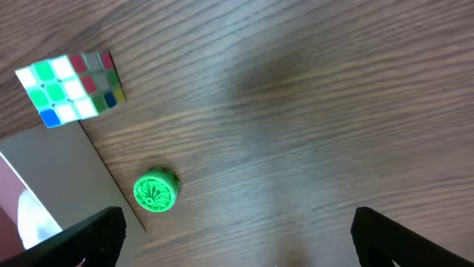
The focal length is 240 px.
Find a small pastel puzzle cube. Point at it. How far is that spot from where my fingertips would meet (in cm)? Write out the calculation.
Where the fingertips would meet: pixel (234, 221), depth ≈ 9.5 cm
Small pastel puzzle cube: pixel (71, 81), depth ≈ 20.9 cm
Ahead = object depth - fingertip depth = 20.9 - 9.5 = 11.4 cm
Right of the fingertips ≈ -14.3 cm
Down from the fingertips ≈ -7.9 cm
Straight-line distance = √(ahead² + right² + down²) = √(11.4² + (-14.3)² + (-7.9)²) = 19.9 cm
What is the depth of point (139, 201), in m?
0.293
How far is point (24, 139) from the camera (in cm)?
22.3
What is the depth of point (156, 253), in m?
0.356
